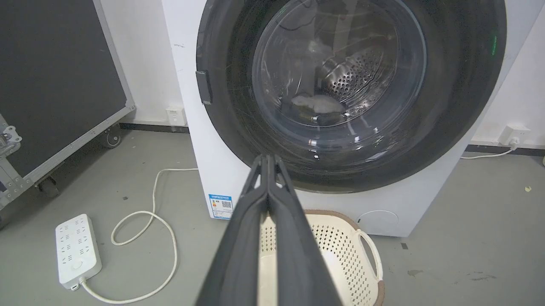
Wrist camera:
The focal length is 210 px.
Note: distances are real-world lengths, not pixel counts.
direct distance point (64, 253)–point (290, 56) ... 32.3 in
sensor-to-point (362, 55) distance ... 15.1 in
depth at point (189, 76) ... 16.0 in
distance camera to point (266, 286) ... 20.5 in
